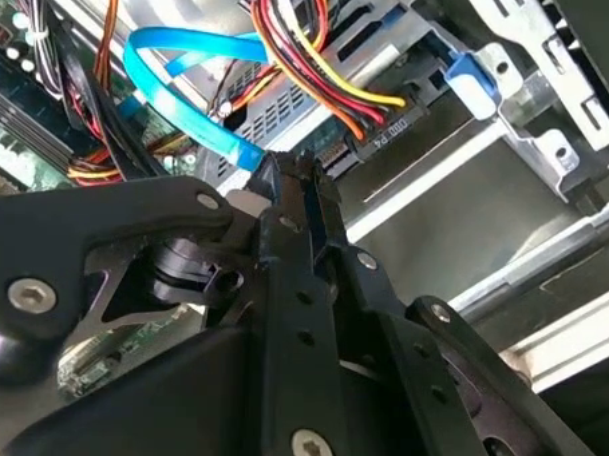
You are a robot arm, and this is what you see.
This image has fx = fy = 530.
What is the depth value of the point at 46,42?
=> About 20.8cm.
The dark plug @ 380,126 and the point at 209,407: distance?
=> About 10.7cm.
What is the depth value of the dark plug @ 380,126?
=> About 15.6cm.
